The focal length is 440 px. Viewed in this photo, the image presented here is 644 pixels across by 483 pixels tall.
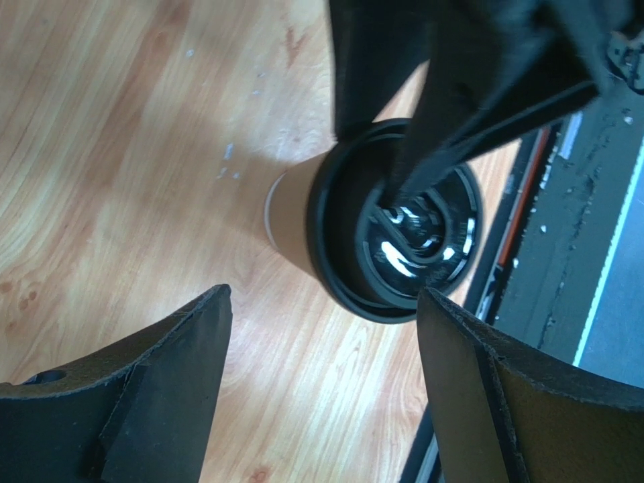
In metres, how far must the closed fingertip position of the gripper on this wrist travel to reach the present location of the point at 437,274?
0.062

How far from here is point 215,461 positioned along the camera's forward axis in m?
0.254

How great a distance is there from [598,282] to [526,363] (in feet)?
1.311

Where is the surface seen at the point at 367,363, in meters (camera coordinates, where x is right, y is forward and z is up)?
(0.032, 0.300, -0.084)

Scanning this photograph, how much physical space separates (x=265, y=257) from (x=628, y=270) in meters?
0.391

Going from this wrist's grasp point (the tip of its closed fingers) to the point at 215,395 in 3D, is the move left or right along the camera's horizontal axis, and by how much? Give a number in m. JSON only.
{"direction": "left", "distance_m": 0.032}

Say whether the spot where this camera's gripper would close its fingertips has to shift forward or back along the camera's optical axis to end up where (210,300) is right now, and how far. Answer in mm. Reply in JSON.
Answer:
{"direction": "back", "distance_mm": 24}

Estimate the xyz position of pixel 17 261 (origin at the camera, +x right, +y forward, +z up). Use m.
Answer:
(-0.141, 0.201, -0.009)

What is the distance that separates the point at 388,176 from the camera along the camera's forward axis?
0.160 meters

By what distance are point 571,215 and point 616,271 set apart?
0.095 meters

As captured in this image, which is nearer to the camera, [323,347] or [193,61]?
[193,61]

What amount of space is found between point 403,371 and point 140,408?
26.5 cm

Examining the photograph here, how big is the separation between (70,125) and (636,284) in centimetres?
51.7

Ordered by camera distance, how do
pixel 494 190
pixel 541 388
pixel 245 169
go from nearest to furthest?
pixel 541 388, pixel 245 169, pixel 494 190

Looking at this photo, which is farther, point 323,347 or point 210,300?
point 323,347

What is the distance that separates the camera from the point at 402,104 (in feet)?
0.974

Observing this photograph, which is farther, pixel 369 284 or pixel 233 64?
pixel 233 64

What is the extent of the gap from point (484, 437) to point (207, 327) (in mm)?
72

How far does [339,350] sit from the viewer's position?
288mm

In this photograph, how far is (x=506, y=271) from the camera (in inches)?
14.26

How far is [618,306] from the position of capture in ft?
1.421

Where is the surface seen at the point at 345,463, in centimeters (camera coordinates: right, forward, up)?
(1.6, 29.8, -15.3)

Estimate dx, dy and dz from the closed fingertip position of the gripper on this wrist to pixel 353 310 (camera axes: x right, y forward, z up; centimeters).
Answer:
(1.2, 3.0, -0.8)

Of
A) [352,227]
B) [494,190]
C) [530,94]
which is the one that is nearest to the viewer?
[530,94]

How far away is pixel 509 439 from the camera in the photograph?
0.073 m

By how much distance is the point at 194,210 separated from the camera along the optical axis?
23.7cm

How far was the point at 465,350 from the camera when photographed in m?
0.096
